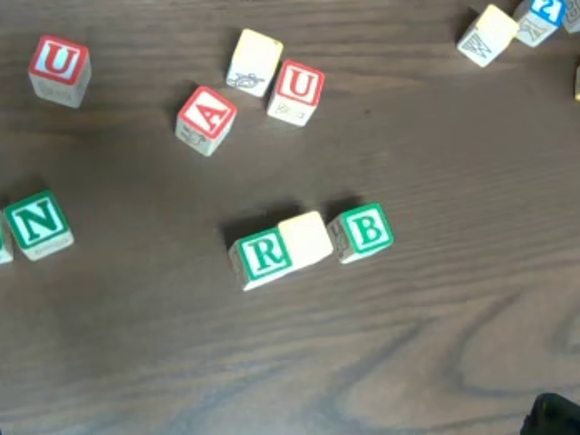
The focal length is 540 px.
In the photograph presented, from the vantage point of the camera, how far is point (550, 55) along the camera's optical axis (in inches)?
19.38

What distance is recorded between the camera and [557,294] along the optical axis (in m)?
0.426

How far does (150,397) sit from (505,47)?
1.329 feet

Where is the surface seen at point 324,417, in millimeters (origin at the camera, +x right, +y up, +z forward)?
(22, -131, 351)

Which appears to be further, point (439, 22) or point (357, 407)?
point (439, 22)

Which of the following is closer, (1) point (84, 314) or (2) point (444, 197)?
(1) point (84, 314)

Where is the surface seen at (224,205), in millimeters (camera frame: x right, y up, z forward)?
(-46, 8, 373)

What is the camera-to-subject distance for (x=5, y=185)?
33.7 cm

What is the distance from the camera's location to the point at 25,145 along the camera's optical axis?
34.8cm

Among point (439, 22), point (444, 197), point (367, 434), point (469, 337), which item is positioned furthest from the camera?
point (439, 22)

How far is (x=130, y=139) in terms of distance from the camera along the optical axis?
369 millimetres

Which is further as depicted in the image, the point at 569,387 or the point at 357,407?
the point at 569,387

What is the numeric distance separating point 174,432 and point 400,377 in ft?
0.512

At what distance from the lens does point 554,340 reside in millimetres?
414

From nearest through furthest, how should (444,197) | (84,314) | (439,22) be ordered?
(84,314) < (444,197) < (439,22)

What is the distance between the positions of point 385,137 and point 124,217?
205mm

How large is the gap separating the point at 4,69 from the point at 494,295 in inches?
15.12

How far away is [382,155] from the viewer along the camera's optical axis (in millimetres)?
418

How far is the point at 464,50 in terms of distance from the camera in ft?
1.521

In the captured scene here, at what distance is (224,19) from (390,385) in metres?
0.294

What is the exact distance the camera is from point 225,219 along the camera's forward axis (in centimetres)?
37.1

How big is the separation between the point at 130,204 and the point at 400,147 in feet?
0.681

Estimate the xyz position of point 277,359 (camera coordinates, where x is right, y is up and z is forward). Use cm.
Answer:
(-0.9, -9.3, 35.4)
